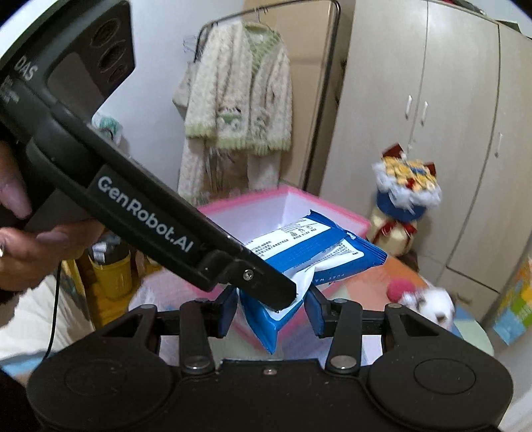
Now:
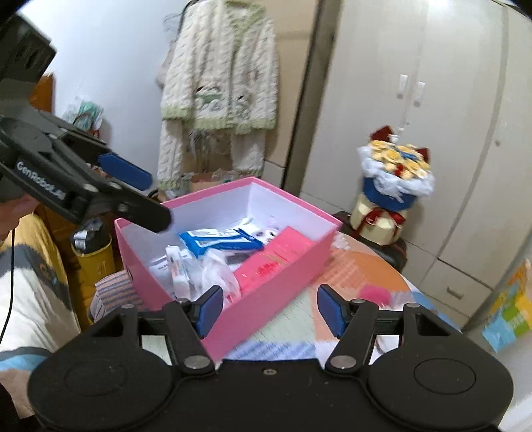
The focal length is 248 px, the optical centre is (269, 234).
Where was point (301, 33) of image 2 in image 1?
[312, 58]
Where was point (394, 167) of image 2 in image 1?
[405, 181]
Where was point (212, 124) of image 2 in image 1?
[234, 144]
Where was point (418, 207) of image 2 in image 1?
[427, 219]
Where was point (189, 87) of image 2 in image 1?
[212, 107]
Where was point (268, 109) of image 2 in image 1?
[285, 131]
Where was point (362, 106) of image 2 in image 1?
[373, 127]
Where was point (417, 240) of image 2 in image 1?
[427, 251]
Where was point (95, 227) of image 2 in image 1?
[115, 241]
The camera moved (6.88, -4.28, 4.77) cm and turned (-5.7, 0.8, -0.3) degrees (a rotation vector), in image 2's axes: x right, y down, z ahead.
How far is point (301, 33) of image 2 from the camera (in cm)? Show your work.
Same point in image 1: (312, 58)
Lens distortion: too large to triangulate
Depth: about 90.8 cm
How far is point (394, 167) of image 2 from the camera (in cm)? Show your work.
Same point in image 1: (405, 181)
Lens distortion: too large to triangulate
Depth: about 64.4 cm
